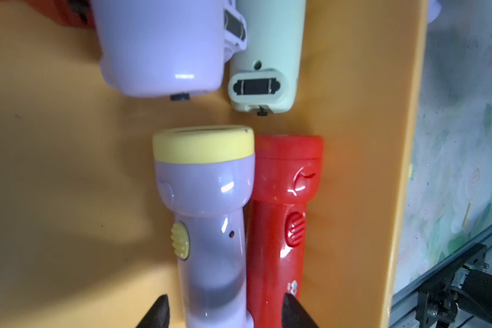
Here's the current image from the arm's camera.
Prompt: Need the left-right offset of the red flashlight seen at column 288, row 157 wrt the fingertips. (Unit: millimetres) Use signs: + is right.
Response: +30

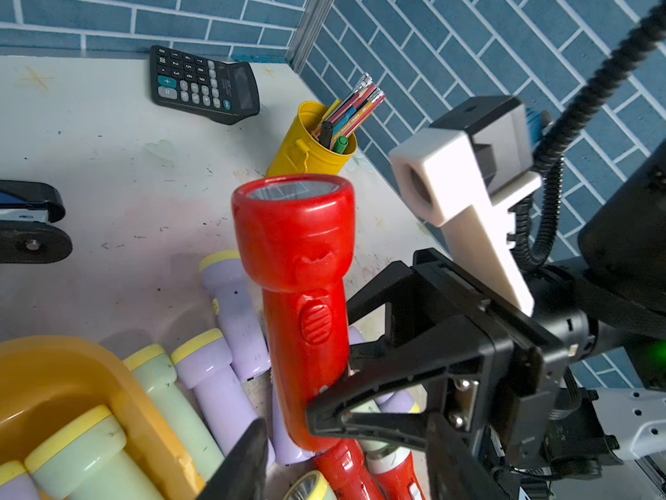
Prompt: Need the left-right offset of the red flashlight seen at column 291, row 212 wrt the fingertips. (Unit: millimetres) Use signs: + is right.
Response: -18

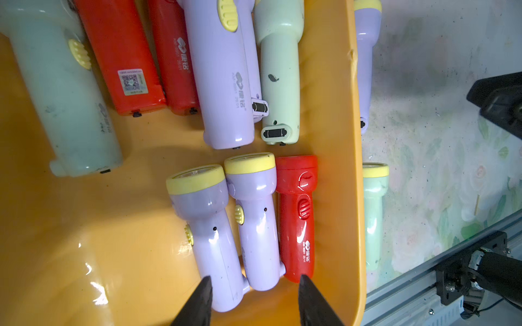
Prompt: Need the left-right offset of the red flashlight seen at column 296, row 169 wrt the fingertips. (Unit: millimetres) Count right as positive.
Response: +37

